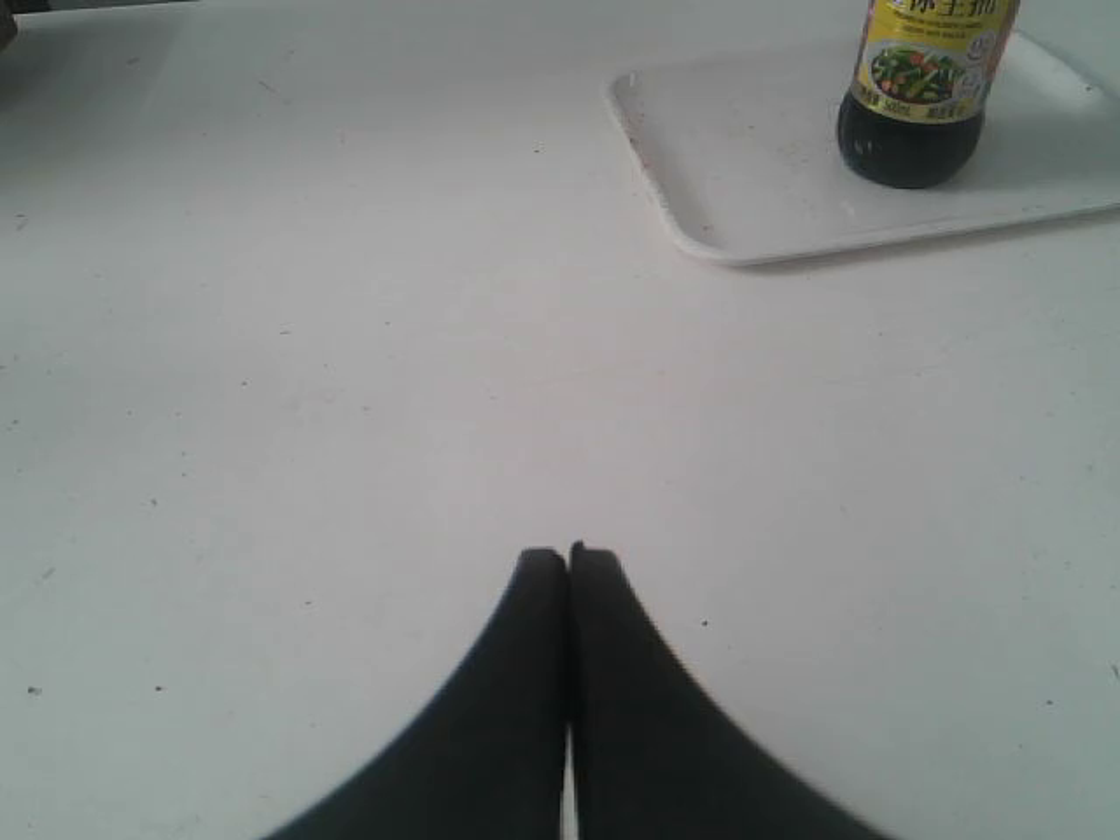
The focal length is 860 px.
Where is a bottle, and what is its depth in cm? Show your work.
Pixel: (912, 112)
Opposite edges: (856, 66), (984, 101)
Apparent span = √((984 - 856)² + (101 - 66)²) = 133 px
Actual span ≈ 5.8 cm
Depth = focal length · actual span / apparent span = 860 · 5.8 / 133 = 37.5 cm
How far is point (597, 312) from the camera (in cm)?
36.7
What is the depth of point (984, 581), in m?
0.27
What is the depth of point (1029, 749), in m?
0.23
